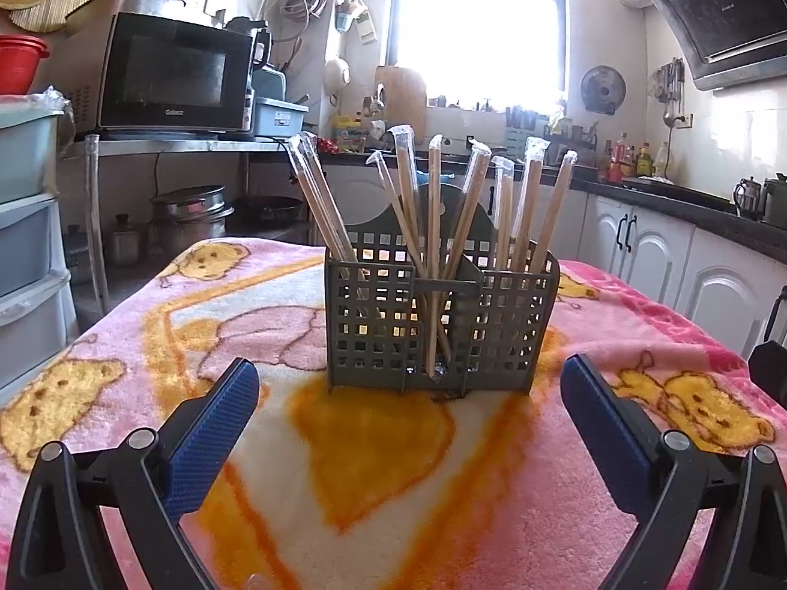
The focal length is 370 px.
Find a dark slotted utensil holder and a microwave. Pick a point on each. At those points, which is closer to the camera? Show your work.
Dark slotted utensil holder: pixel (496, 315), depth ≈ 27.4 cm
Microwave: pixel (129, 71), depth ≈ 53.1 cm
Depths: 27.4 < 53.1
Answer: dark slotted utensil holder
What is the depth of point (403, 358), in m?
0.278
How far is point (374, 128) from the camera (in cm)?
184.9
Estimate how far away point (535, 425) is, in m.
0.249
